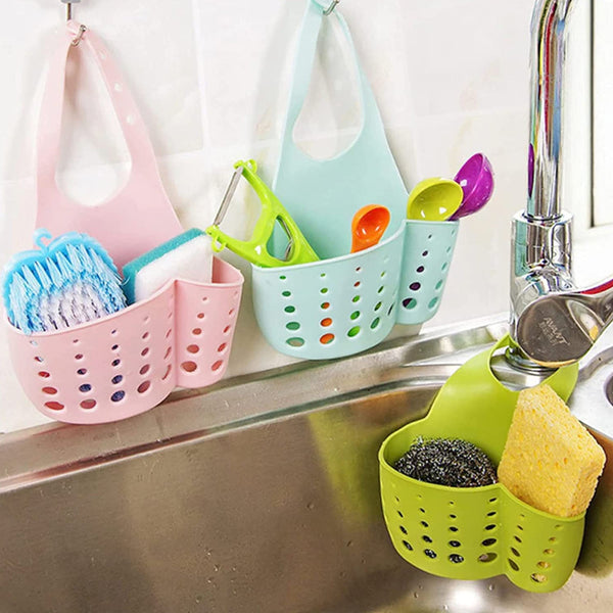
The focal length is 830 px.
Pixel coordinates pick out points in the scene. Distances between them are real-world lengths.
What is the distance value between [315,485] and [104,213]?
0.33 m

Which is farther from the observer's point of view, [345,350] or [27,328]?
[345,350]

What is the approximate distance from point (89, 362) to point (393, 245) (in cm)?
29

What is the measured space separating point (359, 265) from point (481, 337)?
231 millimetres

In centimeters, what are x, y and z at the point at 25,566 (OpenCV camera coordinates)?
(-25, 23, 73)

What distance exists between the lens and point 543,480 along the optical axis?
0.66 metres

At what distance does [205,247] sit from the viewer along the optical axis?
70 cm

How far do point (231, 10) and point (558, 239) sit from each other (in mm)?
347

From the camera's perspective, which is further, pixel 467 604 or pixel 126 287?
pixel 467 604

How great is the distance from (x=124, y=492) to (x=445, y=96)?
49cm

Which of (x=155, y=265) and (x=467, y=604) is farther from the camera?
(x=467, y=604)

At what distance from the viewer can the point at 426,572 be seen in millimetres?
839

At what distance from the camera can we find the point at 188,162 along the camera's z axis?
0.75 metres

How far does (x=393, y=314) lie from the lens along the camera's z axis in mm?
814

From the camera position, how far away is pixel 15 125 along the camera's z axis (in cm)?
69

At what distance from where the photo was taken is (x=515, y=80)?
0.86 meters

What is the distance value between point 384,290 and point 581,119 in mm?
426

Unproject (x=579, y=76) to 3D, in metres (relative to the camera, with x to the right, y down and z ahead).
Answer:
(0.34, -0.28, 1.02)

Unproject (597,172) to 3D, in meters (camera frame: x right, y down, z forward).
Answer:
(0.37, -0.17, 1.05)

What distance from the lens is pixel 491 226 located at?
2.95ft

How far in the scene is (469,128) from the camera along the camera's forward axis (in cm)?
85
